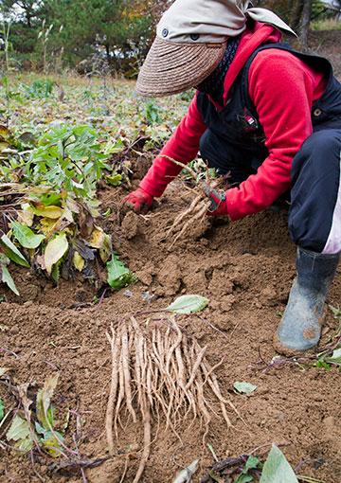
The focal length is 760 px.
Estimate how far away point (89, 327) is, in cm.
182.3
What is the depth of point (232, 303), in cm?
193.7
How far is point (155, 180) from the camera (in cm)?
235.3
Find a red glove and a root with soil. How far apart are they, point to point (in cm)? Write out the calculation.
Red glove: at (216, 202), depth ~ 204.7 cm
Root with soil: at (194, 209), depth ~ 213.9 cm
Gap in the image plane ~ 5.8 cm
Depth gap = 213.9 - 204.7 = 9.2 cm
Total distance = sqrt(gap in the image plane**2 + depth gap**2) = sqrt(5.8**2 + 9.2**2) = 10.9 cm
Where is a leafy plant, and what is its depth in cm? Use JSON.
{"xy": [68, 161], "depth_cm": 203.3}
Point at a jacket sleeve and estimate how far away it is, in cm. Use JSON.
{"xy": [278, 125], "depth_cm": 191.9}
